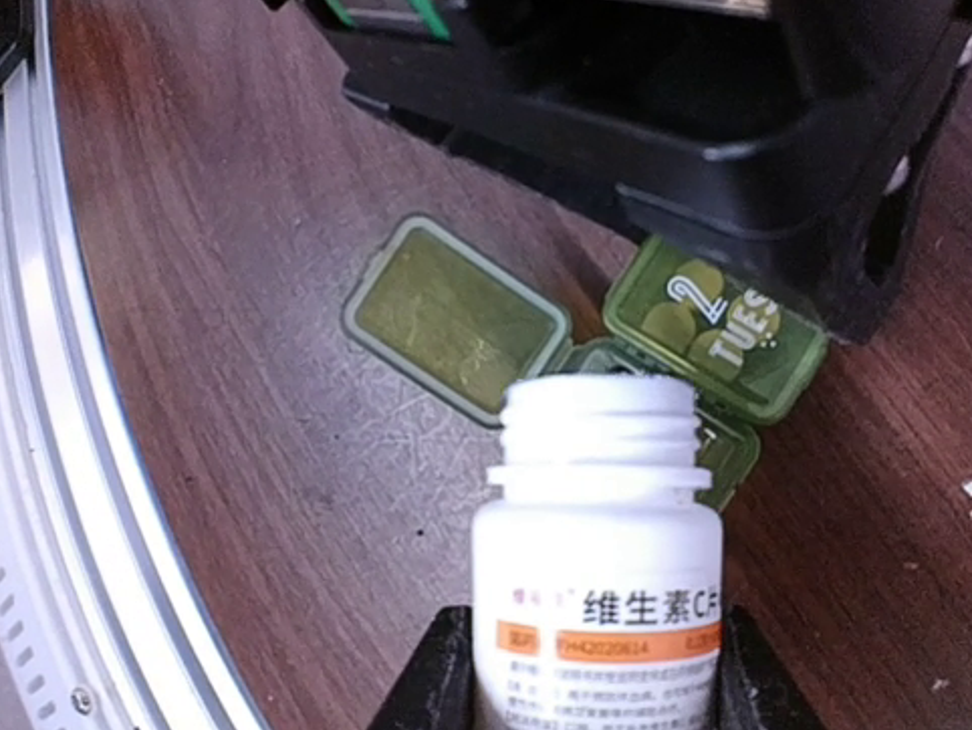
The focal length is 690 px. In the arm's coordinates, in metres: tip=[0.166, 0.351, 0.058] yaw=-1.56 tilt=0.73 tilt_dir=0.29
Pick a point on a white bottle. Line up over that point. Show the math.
White bottle: at (595, 553)
Where the gripper would land: (601, 644)
Error right in the image ≈ 0.006 m
Error up in the image ≈ 0.017 m
Image right, in the arm's axes = (cos(yaw), sin(yaw)) = (cos(-1.56), sin(-1.56)) = (0.011, -1.000)
Image up, in the arm's axes = (-sin(yaw), cos(yaw)) = (1.000, 0.011)
Move = error right · image right + error up · image up = 0.006 · (0.011, -1.000) + 0.017 · (1.000, 0.011) = (0.017, -0.006) m
New position = tip + move = (0.166, 0.351) + (0.017, -0.006) = (0.183, 0.345) m
Distance to move = √(0.017² + (-0.006)²) = 0.018 m
Lined up before the move (within 0.02 m)? 0.018 < 0.02, so yes
